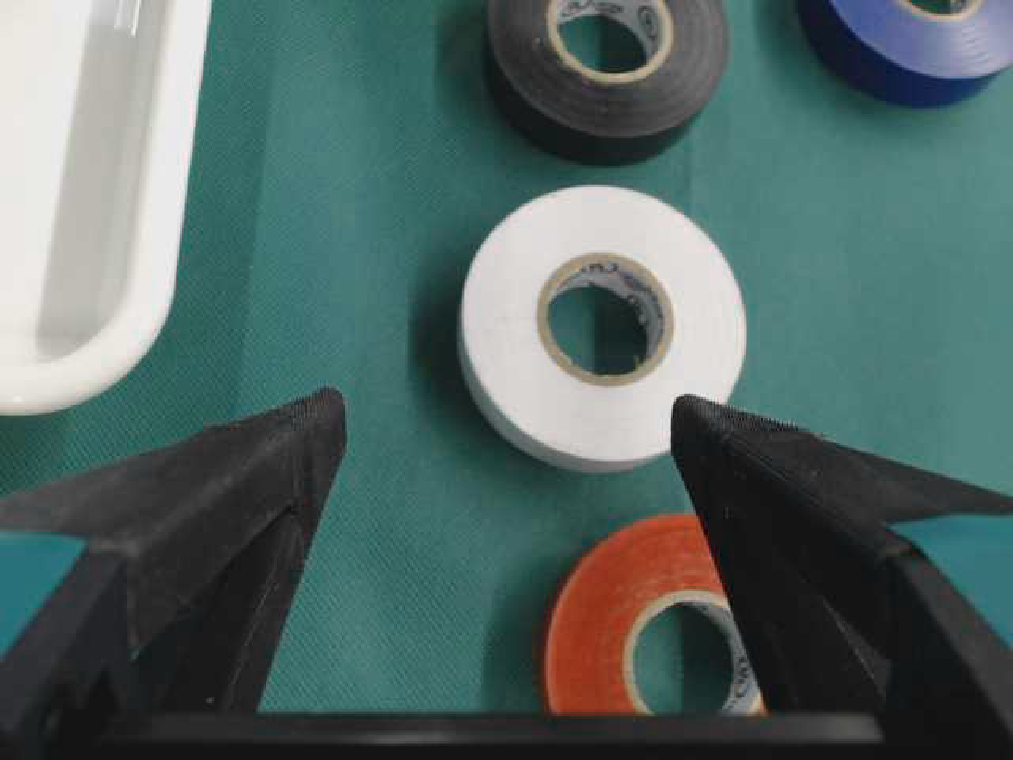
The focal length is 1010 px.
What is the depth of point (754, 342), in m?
0.288
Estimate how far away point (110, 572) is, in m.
0.092
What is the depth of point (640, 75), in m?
0.286
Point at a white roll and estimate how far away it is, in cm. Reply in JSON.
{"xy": [613, 238], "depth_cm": 27.2}
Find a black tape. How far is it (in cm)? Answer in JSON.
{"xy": [586, 119], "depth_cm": 28.1}
